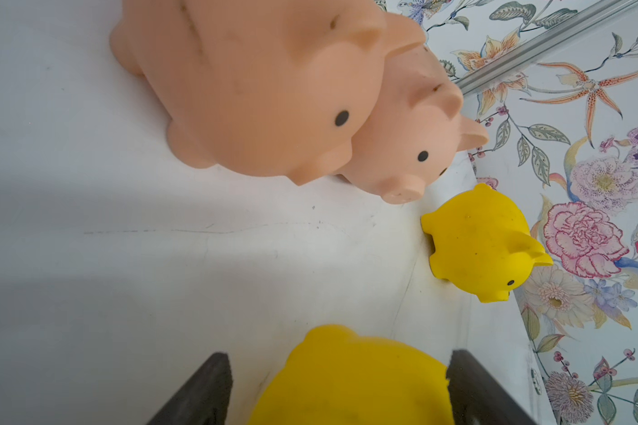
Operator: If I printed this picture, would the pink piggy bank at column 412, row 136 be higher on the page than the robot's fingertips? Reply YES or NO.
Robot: YES.
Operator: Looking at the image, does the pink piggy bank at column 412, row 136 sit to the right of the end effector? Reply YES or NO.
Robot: YES.
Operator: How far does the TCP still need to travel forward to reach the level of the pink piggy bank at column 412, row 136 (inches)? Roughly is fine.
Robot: Around 5 inches.
